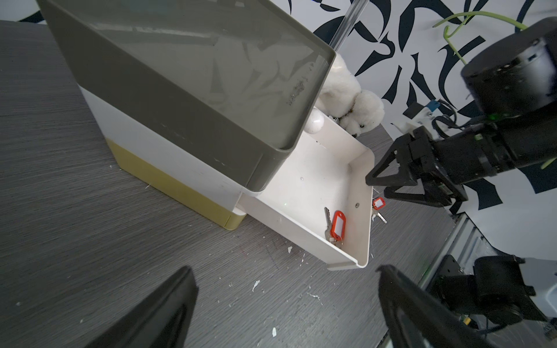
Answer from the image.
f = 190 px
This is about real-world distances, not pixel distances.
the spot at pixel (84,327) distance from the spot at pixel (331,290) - 31.9 cm
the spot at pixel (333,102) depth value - 48.7 cm
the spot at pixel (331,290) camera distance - 33.1 cm
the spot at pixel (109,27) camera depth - 13.3 cm
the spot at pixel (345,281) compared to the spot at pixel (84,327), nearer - the spot at pixel (84,327)
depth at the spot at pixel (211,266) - 27.5 cm
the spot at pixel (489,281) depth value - 32.9 cm
